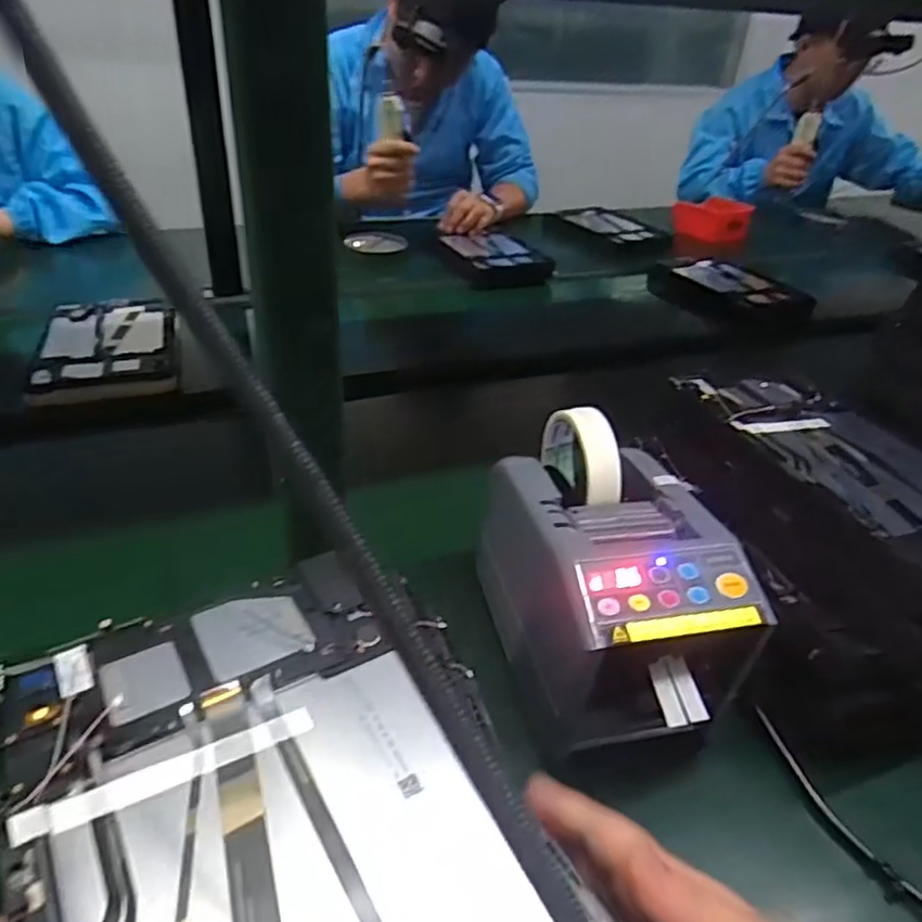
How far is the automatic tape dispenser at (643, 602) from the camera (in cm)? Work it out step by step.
Opposite edges: (561, 409), (686, 732)
True span ≈ 21.7 cm
Span in the image = sqrt((686 - 561)^2 + (732 - 409)^2) = 346 px
Focal length ≈ 680 px
Depth = focal length * true span / span in the image = 680 * 21.7 / 346 = 42.6 cm
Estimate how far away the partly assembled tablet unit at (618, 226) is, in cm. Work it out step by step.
Opposite edges: (556, 214), (667, 239)
True span ≈ 24.3 cm
Span in the image = sqrt((667 - 556)^2 + (239 - 214)^2) = 114 px
Depth = focal length * true span / span in the image = 680 * 24.3 / 114 = 144.9 cm
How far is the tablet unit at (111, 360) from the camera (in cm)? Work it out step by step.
Opposite edges: (27, 371), (179, 360)
True span ≈ 18.9 cm
Span in the image = sqrt((179 - 27)^2 + (371 - 360)^2) = 152 px
Depth = focal length * true span / span in the image = 680 * 18.9 / 152 = 84.6 cm
